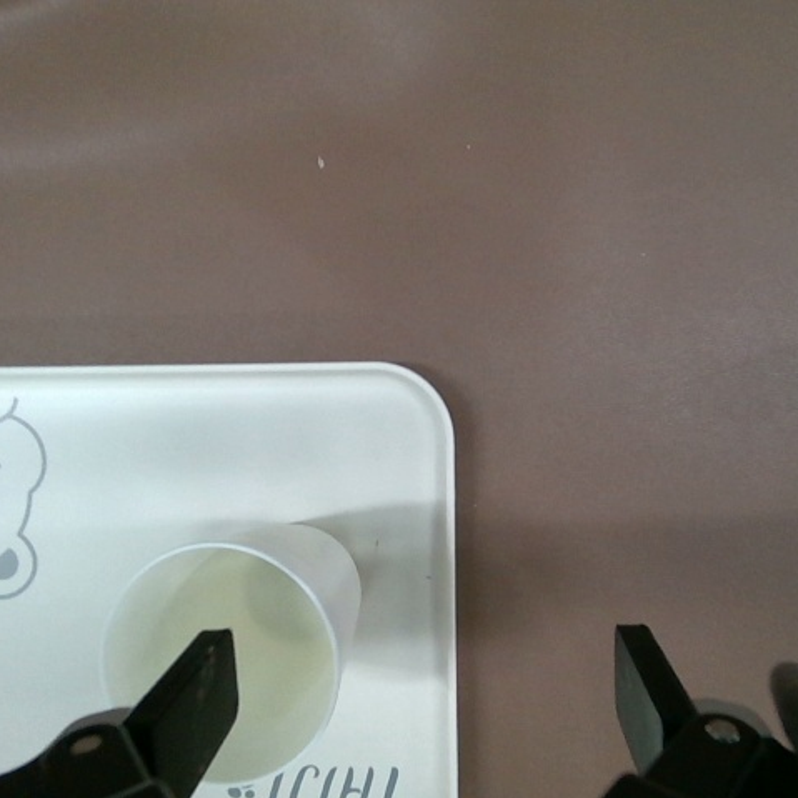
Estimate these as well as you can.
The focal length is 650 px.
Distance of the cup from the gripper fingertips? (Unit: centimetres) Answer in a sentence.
The fingertips are 14.4 centimeters from the cup.

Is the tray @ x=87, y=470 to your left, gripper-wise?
yes

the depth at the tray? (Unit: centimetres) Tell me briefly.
28.6 centimeters from the camera.

